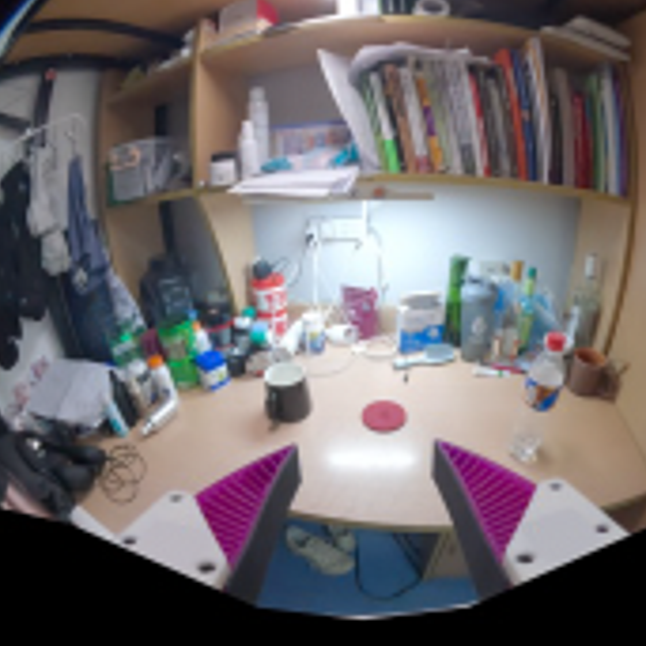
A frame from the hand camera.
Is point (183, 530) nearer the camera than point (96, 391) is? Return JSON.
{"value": true}
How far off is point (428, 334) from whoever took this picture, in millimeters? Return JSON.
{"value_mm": 879}
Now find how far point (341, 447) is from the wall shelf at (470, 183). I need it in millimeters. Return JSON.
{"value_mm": 581}
